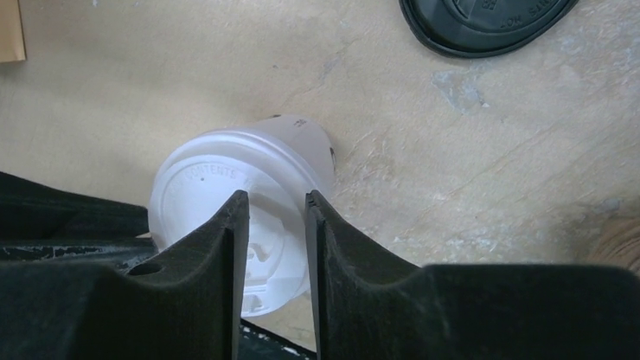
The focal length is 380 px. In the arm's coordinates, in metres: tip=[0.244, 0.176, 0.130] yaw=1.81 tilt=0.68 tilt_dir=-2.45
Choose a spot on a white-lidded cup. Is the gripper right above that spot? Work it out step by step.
White-lidded cup: at (269, 158)
Where the gripper would land: (276, 196)
Error right in the image: about -0.005 m
Error up in the image: about 0.014 m
Image right, in the arm's axes = (cos(yaw), sin(yaw)) = (cos(1.81), sin(1.81)) = (-0.237, 0.972)
Image up, in the arm's axes = (-sin(yaw), cos(yaw)) = (-0.972, -0.237)
Move = error right * image right + error up * image up = -0.005 * (-0.237, 0.972) + 0.014 * (-0.972, -0.237) = (-0.012, -0.008) m
New position = tip + move = (0.244, 0.176) + (-0.012, -0.008) = (0.232, 0.168) m
Length of the move = sqrt((-0.012)^2 + (-0.008)^2) = 0.014 m
Lined up (within 0.02 m)? 0.014 < 0.02, so yes
